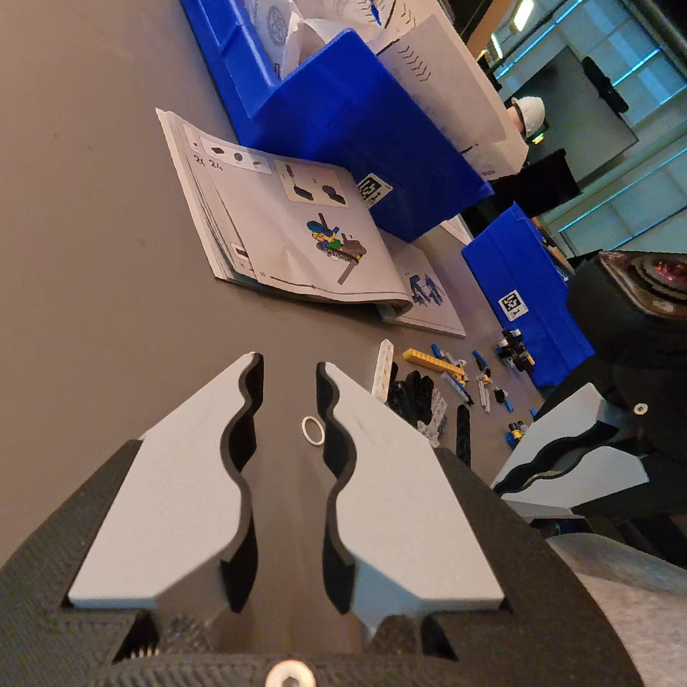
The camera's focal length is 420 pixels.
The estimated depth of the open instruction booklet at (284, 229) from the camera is 29.7 centimetres.
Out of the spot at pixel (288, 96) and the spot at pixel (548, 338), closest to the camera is the spot at pixel (288, 96).
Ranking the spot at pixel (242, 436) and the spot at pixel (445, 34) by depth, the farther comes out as the spot at pixel (445, 34).
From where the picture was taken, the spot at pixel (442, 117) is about 37.2 centimetres away.
